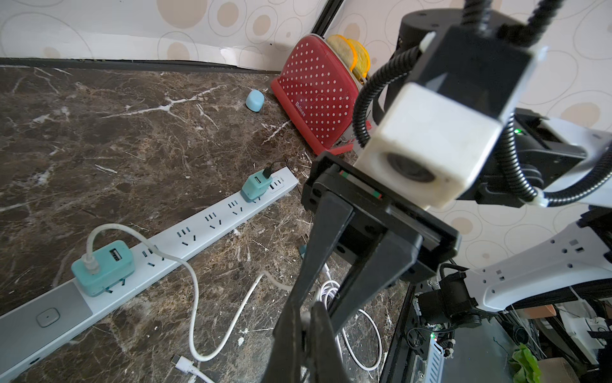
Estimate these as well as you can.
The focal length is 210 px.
If a cord tied at the lens exactly reached the teal charger near (102, 268), would it be too short for the power strip near (198, 236)?
Yes
To keep the teal charger near (102, 268) in view, which half of the photo should you cover, the right or left?
Right
Which side of the teal charger near (102, 268), right or left from the camera's view, can a gripper come in from sideways with no risk of bumping the power strip near (198, 236)?
Left
If this scene were split into depth-ordered layers for compositing, would the layer for the power strip near (198, 236) sit below the layer for the teal charger near (102, 268)?
Yes
